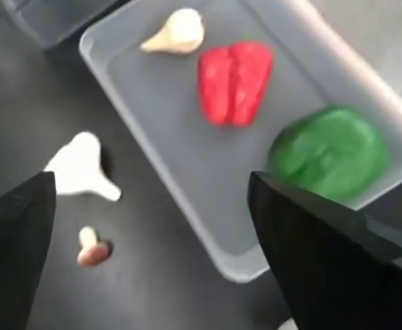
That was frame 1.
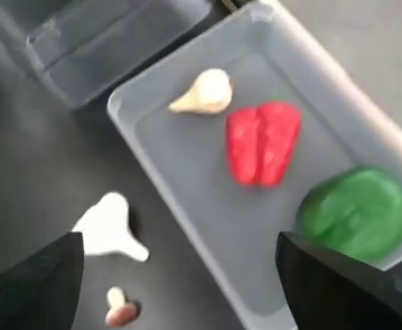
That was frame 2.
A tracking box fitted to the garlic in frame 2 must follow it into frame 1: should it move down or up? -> up
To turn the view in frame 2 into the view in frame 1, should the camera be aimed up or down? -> down
